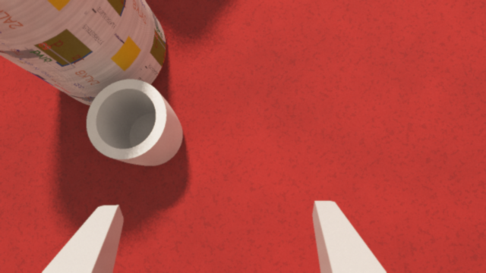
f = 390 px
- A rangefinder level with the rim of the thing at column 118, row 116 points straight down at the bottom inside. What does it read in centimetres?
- 3.3 cm
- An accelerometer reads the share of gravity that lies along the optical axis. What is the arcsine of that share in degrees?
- 75°
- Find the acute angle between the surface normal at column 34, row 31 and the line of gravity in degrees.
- 90°
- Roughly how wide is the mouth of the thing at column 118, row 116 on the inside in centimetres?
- 2.9 cm
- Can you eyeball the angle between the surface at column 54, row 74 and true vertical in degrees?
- 0°
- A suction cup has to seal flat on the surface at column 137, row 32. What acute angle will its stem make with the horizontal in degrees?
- 0°
